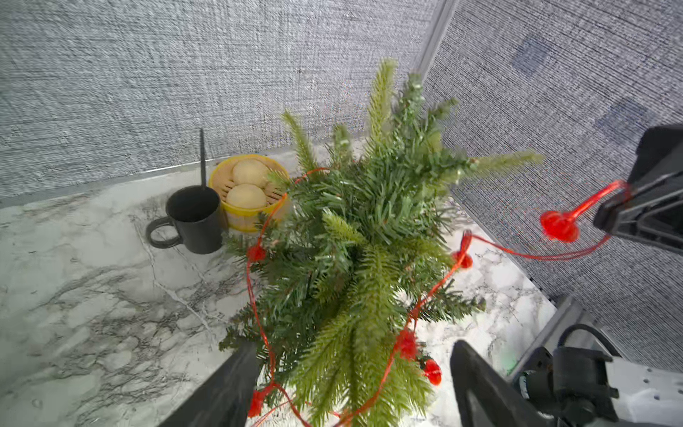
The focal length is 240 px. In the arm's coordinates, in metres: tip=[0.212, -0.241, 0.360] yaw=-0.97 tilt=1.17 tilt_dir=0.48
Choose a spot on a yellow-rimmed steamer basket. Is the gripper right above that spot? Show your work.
Yellow-rimmed steamer basket: pixel (240, 217)
Going straight down, the gripper lands at: (313, 384)
Offset right in the image: about -0.137 m
Offset up in the image: about 0.276 m
Image right, in the arm's axes = (cos(yaw), sin(yaw)) = (cos(-0.97), sin(-0.97)) = (0.565, -0.825)
Image up, in the arm's axes = (-sin(yaw), cos(yaw)) = (0.825, 0.565)
Move = offset right * image right + offset up * image up = -0.137 * (0.565, -0.825) + 0.276 * (0.825, 0.565) = (0.150, 0.269) m
Goal = tip + move = (0.212, -0.241) + (0.150, 0.269) = (0.362, 0.028) m
Distance to move = sqrt(0.150^2 + 0.269^2) = 0.308 m
Lined up (within 0.02 m)? 0.308 >= 0.02, so no
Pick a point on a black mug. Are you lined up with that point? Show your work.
Black mug: pixel (193, 205)
Going straight down, the gripper lands at: (313, 384)
Offset right in the image: about -0.216 m
Offset up in the image: about 0.270 m
Image right, in the arm's axes = (cos(yaw), sin(yaw)) = (cos(-0.97), sin(-0.97)) = (0.565, -0.825)
Image up, in the arm's axes = (-sin(yaw), cos(yaw)) = (0.825, 0.565)
Move = offset right * image right + offset up * image up = -0.216 * (0.565, -0.825) + 0.270 * (0.825, 0.565) = (0.101, 0.331) m
Goal = tip + move = (0.212, -0.241) + (0.101, 0.331) = (0.313, 0.090) m
Distance to move = sqrt(0.101^2 + 0.331^2) = 0.346 m
Lined up (within 0.02 m)? 0.346 >= 0.02, so no
